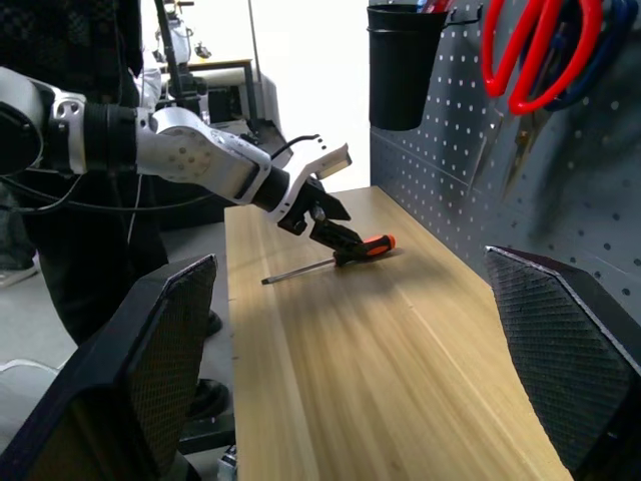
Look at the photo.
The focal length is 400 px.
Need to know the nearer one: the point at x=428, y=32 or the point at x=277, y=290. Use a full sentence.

Of the point at x=428, y=32 and the point at x=277, y=290, the lower depth value goes to the point at x=428, y=32.

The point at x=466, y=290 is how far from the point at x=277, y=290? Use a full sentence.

The point at x=277, y=290 and the point at x=466, y=290 sit about 9.0 inches from each other.

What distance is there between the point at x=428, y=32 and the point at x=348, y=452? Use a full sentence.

Measured point to point, the point at x=428, y=32 and the point at x=348, y=452 are 15.1 inches apart.

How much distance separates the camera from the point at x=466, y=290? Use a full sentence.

The distance between the lens and the point at x=466, y=290 is 18.2 inches.

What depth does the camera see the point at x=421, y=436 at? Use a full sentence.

The point at x=421, y=436 appears at a camera distance of 12.0 inches.

